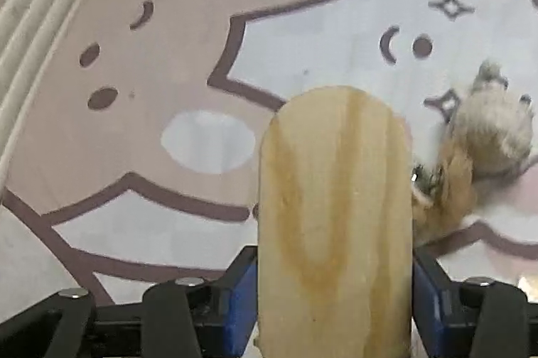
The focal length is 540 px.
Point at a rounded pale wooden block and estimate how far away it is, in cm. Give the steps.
Position in the image: (338, 346)
Endpoints: (259, 244), (412, 246)
Apparent size = sqrt((412 - 259)**2 + (246 - 244)**2) = 153 px
True size ~ 3.7 cm
Depth = focal length * true size / apparent size = 540 * 3.7 / 153 = 13.1 cm
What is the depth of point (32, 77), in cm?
35.8
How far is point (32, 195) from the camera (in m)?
0.31
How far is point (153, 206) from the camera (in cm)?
30.6
